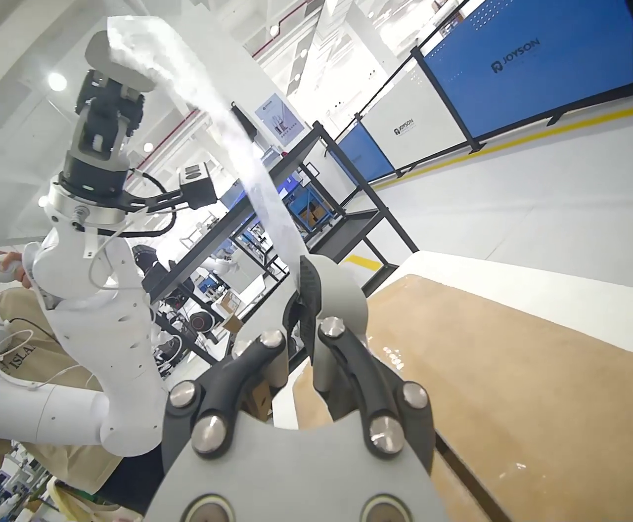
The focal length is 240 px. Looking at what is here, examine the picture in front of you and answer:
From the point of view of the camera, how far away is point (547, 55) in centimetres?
137.7

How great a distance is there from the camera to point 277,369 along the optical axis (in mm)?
80

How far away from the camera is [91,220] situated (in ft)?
0.775

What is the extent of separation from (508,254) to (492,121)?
1.745m

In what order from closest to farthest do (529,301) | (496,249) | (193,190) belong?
(193,190)
(529,301)
(496,249)

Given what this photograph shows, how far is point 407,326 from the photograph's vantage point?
24.0cm

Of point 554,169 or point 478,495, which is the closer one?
point 478,495

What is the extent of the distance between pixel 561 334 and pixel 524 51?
244.8 cm

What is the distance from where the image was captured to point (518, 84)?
1.677 m

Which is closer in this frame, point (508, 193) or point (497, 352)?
point (497, 352)

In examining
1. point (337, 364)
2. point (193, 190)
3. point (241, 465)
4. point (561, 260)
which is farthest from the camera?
point (561, 260)

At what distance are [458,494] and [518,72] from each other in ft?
8.652

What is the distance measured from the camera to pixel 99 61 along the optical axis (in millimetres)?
178

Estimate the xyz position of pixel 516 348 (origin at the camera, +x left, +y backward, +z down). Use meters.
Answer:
(-0.148, -0.161, 0.064)

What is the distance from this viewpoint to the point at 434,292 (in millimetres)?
264

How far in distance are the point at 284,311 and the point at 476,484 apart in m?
0.143

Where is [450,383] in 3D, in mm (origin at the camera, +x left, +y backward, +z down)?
(-101, -166, 90)

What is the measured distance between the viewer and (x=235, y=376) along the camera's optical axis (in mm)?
69

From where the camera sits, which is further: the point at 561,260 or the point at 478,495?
the point at 561,260

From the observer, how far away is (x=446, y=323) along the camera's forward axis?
0.217 m

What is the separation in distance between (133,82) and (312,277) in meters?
0.241

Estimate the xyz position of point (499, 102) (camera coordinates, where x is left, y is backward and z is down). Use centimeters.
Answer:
(-165.3, -190.5, -136.3)

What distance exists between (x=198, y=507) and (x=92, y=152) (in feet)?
0.918
